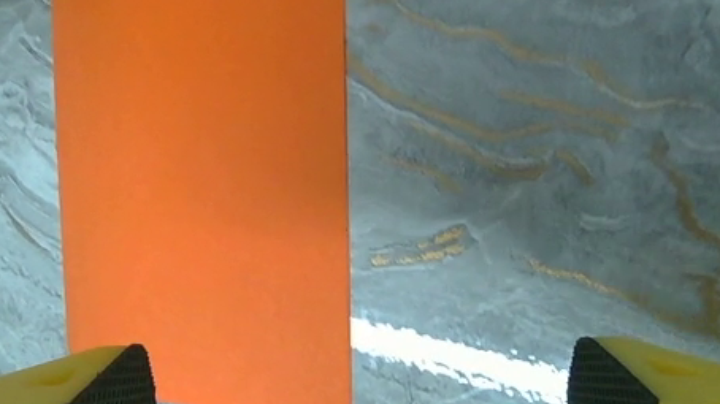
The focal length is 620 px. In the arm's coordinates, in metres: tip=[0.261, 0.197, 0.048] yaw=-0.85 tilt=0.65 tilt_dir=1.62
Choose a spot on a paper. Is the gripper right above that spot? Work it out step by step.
Paper: at (203, 73)
Spot straight below the gripper: (454, 301)
Gap right in the image ~ -0.063 m
Gap up in the image ~ 0.048 m
Image right, in the arm's axes = (cos(yaw), sin(yaw)) = (cos(-0.85), sin(-0.85)) = (0.660, -0.751)
Image up, in the arm's axes = (-sin(yaw), cos(yaw)) = (0.751, 0.660)
Move = gap right * image right + gap up * image up = -0.063 * (0.660, -0.751) + 0.048 * (0.751, 0.660) = (-0.006, 0.079) m
Goal = tip + move = (0.261, 0.197) + (-0.006, 0.079) = (0.255, 0.276) m
Length of the move = sqrt((-0.006)**2 + 0.079**2) = 0.079 m
Lined up (within 0.02 m)? 0.079 >= 0.02, so no
